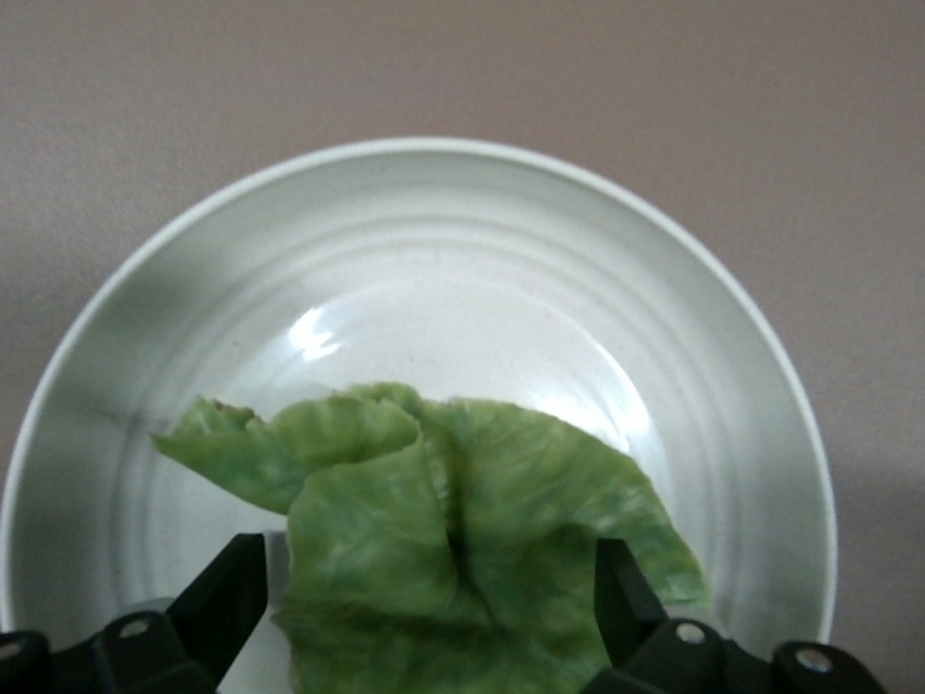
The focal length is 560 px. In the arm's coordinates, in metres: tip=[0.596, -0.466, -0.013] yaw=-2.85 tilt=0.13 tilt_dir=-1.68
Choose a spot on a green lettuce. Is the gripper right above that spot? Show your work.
Green lettuce: at (463, 535)
Spot straight below the gripper: (431, 565)
Offset right in the picture ≈ 0.009 m
Offset up in the picture ≈ 0.017 m
Picture right, in the arm's axes = (cos(yaw), sin(yaw)) = (cos(-2.85), sin(-2.85)) = (-0.958, -0.287)
Picture up, in the arm's axes = (-sin(yaw), cos(yaw)) = (0.287, -0.958)
Move = offset right × picture right + offset up × picture up = 0.009 × (-0.958, -0.287) + 0.017 × (0.287, -0.958) = (-0.004, -0.019) m
Target = tip + move = (0.596, -0.466) + (-0.004, -0.019) = (0.592, -0.485) m
Distance to move = √((-0.004)² + (-0.019)²) = 0.019 m
Lined up (within 0.02 m)? 0.019 < 0.02, so yes
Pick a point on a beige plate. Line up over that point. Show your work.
Beige plate: at (432, 245)
Spot straight below the gripper: (431, 565)
Offset right in the picture ≈ 0.003 m
Offset up in the picture ≈ 0.090 m
Picture right, in the arm's axes = (cos(yaw), sin(yaw)) = (cos(-2.85), sin(-2.85)) = (-0.958, -0.287)
Picture up, in the arm's axes = (-sin(yaw), cos(yaw)) = (0.287, -0.958)
Move = offset right × picture right + offset up × picture up = 0.003 × (-0.958, -0.287) + 0.090 × (0.287, -0.958) = (0.023, -0.087) m
Target = tip + move = (0.596, -0.466) + (0.023, -0.087) = (0.619, -0.553) m
Distance to move = √(0.023² + (-0.087)²) = 0.090 m
Lined up to begin with (within 0.02 m)? 0.090 ≥ 0.02, so no
